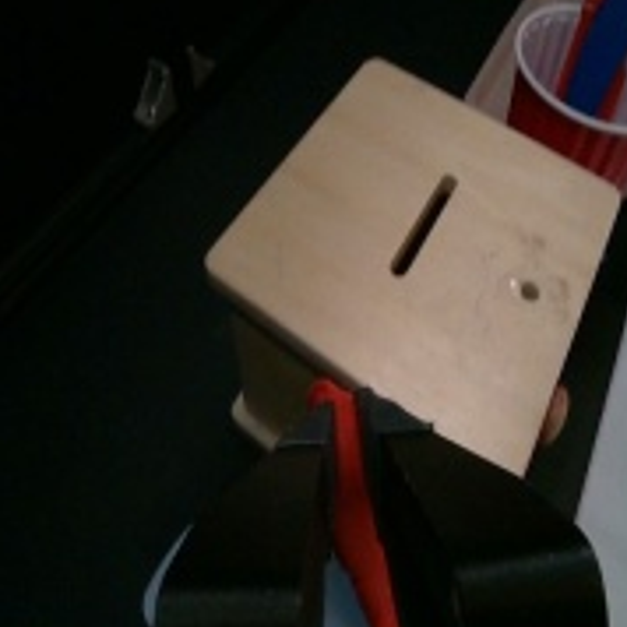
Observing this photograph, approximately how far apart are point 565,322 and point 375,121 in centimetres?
13.1

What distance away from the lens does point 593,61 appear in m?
0.322

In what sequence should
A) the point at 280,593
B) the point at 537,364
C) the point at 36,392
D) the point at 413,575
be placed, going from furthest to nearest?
the point at 36,392
the point at 537,364
the point at 413,575
the point at 280,593

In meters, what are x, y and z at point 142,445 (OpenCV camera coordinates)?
(-0.105, 0.061, 0.340)

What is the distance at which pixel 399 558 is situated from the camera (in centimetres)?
11.2

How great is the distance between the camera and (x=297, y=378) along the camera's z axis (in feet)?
0.891

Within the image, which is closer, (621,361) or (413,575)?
(413,575)

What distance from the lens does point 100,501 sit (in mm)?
323

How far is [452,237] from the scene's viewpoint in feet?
0.869

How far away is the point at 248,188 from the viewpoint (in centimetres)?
44.9

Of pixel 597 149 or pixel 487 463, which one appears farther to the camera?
pixel 597 149

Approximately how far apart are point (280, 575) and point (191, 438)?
280 mm

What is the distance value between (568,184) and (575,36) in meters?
0.120

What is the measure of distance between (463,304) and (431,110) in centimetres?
10.6

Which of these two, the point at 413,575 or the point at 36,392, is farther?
the point at 36,392

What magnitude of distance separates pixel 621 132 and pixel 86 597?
1.160 ft

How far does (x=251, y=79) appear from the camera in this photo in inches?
20.49

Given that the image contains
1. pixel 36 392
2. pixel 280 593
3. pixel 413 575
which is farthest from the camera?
pixel 36 392

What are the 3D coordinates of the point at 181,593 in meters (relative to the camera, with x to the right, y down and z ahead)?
(-0.017, 0.027, 0.072)

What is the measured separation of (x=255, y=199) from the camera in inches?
10.83

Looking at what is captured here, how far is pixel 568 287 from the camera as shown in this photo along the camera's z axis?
25.1cm

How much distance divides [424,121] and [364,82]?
0.135ft

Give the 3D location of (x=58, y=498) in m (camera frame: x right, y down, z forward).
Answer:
(-0.149, 0.081, 0.324)
